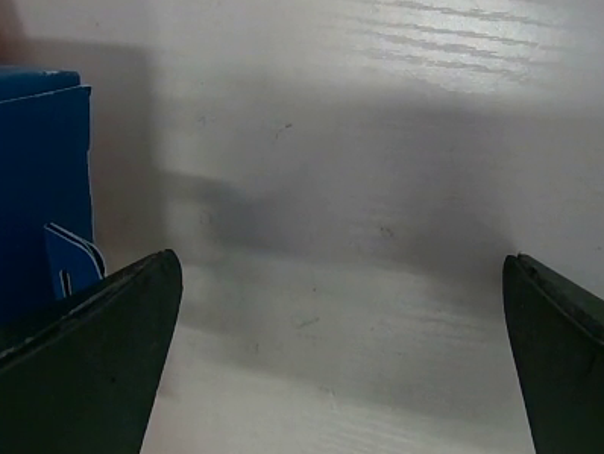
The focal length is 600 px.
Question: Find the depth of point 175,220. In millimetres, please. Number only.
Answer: 184

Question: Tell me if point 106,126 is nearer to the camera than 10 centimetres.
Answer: no

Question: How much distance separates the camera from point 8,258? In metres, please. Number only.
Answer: 0.137

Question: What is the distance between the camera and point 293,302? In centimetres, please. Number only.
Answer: 17.6

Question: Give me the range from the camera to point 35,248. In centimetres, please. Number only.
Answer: 14.3

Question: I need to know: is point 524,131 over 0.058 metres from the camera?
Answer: yes

